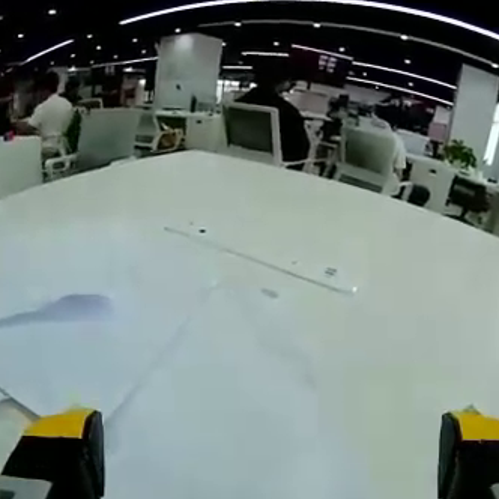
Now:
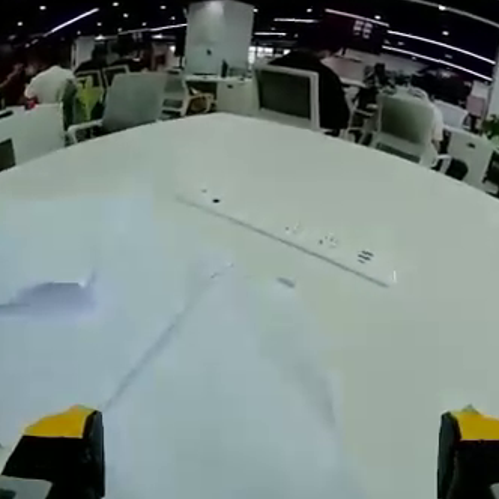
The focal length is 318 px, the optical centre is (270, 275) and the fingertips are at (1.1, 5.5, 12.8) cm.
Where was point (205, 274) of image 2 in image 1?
[201, 290]
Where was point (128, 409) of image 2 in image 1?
[138, 410]
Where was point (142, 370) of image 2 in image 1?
[151, 375]
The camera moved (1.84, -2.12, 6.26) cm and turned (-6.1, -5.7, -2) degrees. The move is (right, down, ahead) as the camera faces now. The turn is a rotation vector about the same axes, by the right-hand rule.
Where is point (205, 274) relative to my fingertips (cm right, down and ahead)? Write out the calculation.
Same point in image 1: (201, 290)
Lens distortion: small
Corrected for the turn = (201, 290) rotated by (6.1, 5.7, 2) degrees = (234, 254)
Shift in x = 234 - 205 = 29 px
Pixels from centre = 234 - 270 = -36 px
Depth = (focal length * move right - pixels from centre * move ahead) / shift = (318 * 1.84 - (-36) * 6.26) / 29 = (585.12 - (-225.36)) / 29 = 810.48 / 29 = 27.9 cm
Right of the camera ≈ -5.9 cm
Down from the camera ≈ -0.1 cm
Offset = (right, down, depth) - fingertips = (-5.9, -0.1, 27.9) - (1.1, 5.5, 12.8) = (-7.0, -5.6, 15.1) cm
Would closing now pinch that exact spot? no
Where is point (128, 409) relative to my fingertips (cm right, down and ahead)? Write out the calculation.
Same point in image 1: (138, 410)
Lens distortion: too large to triangulate
Depth ≈ 16.5 cm
Right of the camera ≈ -8.6 cm
Down from the camera ≈ 8.1 cm
Offset = (right, down, depth) - fingertips = (-8.6, 8.1, 16.5) - (1.1, 5.5, 12.8) = (-9.7, 2.6, 3.7) cm
Would closing now pinch that exact spot? no
